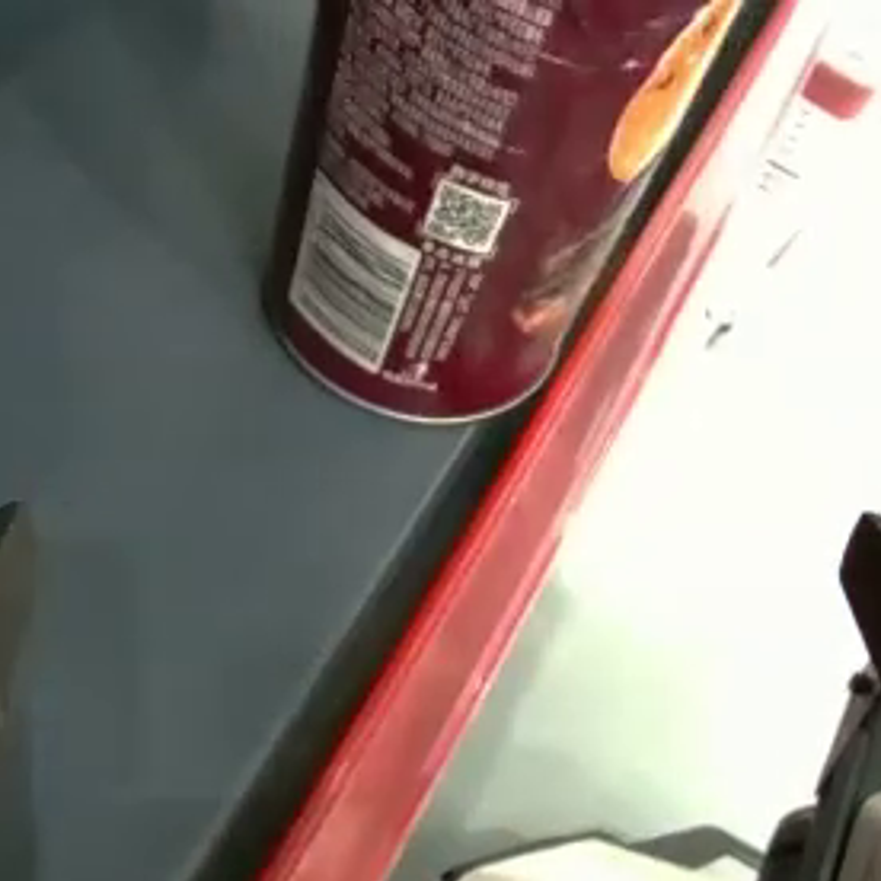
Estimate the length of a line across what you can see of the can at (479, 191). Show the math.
Real size ≈ 6.0 cm
Edges: (293, 155), (629, 220)
Size in pixels = sqrt((629 - 293)^2 + (220 - 155)^2) = 342 px
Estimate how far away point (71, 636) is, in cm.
18.7
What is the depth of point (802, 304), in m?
1.619
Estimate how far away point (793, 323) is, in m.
1.609
